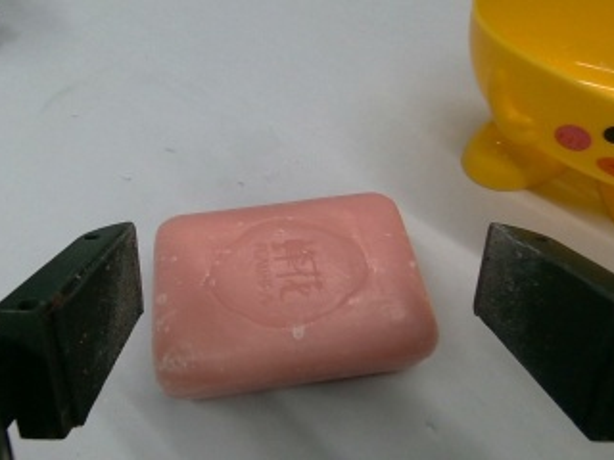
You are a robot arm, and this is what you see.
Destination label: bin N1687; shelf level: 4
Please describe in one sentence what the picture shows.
A pink bar of soap lies on a white surface between two dark gripper jaws, with part of a yellow container bearing a painted face at the upper right.
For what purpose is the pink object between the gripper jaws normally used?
Washing the hands or body.
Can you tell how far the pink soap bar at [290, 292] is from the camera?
0.114 m
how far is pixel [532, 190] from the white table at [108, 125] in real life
0.183 m
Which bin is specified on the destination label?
The specified bin is N1687.
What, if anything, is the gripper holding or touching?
The gripper is not holding or touching anything.
